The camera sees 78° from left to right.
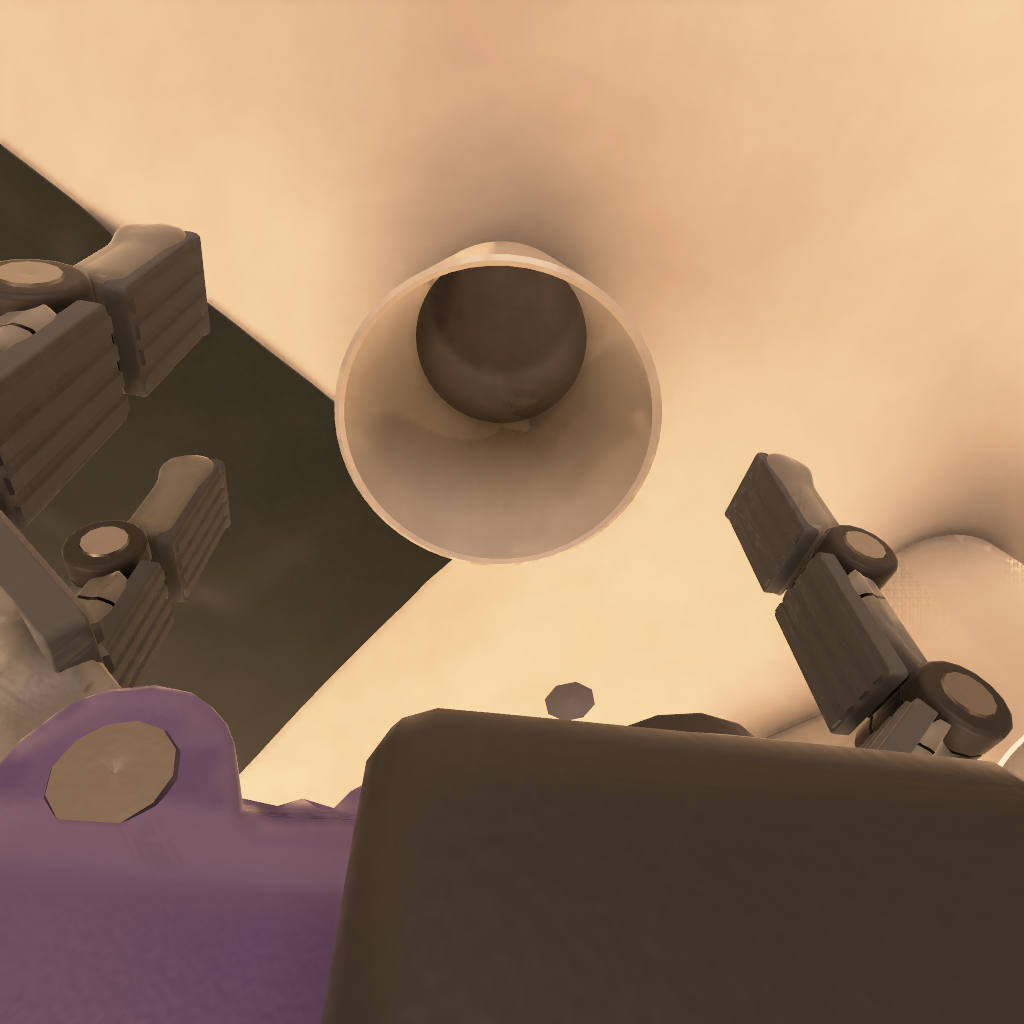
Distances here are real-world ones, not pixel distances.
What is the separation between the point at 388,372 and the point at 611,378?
61 millimetres

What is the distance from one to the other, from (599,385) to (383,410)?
0.064m

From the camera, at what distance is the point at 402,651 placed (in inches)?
10.99

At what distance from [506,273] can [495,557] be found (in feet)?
0.319

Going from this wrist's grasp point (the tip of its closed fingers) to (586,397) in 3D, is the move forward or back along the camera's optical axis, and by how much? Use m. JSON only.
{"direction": "forward", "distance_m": 0.042}

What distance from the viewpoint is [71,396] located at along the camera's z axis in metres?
0.087

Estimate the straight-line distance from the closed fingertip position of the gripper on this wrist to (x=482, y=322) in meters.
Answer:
0.067

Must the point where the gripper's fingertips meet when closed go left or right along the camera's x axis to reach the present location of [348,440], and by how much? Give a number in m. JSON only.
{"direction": "left", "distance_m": 0.031}

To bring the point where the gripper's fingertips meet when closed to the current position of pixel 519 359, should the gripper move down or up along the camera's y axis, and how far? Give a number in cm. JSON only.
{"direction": "up", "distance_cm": 3.4}

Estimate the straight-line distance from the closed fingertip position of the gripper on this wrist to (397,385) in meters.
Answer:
0.044

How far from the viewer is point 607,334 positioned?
16.6 cm

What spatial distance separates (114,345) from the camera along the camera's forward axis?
9.6cm

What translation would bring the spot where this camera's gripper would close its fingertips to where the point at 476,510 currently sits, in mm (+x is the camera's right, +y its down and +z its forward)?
(-5, 17, 15)

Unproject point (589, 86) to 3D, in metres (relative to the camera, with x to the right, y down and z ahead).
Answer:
(0.022, -0.123, 0.181)

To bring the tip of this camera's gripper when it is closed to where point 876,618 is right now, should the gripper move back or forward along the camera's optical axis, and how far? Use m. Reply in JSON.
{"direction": "back", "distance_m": 0.037}

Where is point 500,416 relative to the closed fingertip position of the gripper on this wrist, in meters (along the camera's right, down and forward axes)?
(0.000, -0.016, 0.065)

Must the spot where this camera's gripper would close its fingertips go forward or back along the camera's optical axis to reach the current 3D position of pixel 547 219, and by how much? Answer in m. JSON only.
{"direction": "forward", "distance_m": 0.044}

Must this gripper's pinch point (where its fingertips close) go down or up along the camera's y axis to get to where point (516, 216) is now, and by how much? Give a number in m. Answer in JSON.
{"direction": "up", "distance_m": 0.076}

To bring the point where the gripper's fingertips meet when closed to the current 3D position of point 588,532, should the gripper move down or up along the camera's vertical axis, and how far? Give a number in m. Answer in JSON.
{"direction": "down", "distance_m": 0.022}

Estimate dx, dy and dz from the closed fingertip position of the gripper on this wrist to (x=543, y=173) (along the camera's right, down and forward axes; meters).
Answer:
(0.014, -0.086, 0.038)
